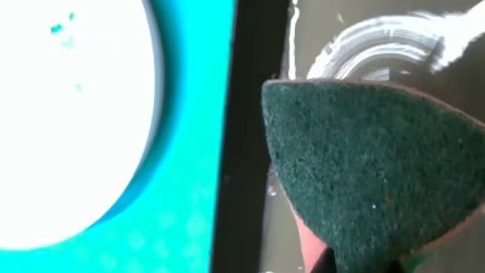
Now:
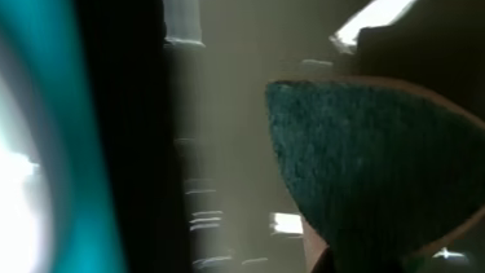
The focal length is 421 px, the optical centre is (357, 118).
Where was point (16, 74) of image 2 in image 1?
[167, 22]
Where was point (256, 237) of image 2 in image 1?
hidden
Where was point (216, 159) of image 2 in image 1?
hidden
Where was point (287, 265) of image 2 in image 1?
hidden
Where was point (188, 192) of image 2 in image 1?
hidden
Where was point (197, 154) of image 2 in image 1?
hidden
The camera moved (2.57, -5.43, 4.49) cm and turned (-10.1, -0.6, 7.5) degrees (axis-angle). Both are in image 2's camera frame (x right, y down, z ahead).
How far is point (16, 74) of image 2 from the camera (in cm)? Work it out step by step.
Same point in image 1: (167, 22)
Lens distortion: too large to triangulate
Depth by eye ≈ 15.3 cm
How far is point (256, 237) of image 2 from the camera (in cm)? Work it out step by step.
Same point in image 1: hidden, so can't triangulate
Depth by eye ≈ 15.7 cm
